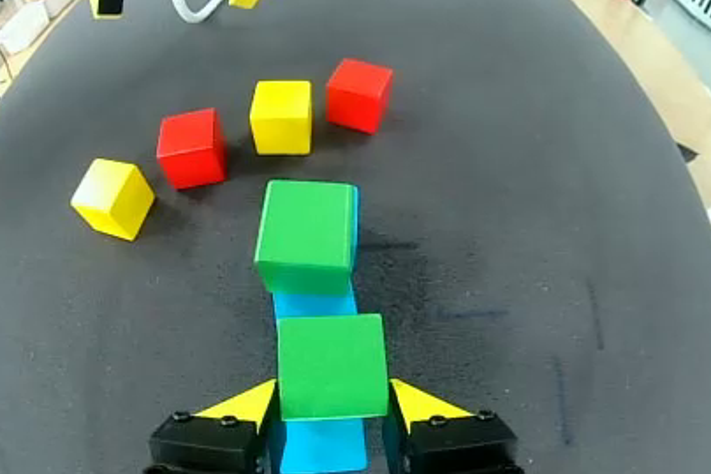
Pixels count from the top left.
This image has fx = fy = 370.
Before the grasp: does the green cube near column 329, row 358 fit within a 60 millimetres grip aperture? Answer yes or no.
Yes.
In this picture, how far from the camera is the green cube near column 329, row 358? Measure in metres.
0.093 metres.
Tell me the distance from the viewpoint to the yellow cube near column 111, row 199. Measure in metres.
0.152 metres.
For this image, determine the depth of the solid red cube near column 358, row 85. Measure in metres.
0.191 metres.
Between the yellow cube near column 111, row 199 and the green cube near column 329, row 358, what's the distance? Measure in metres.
0.134 metres.
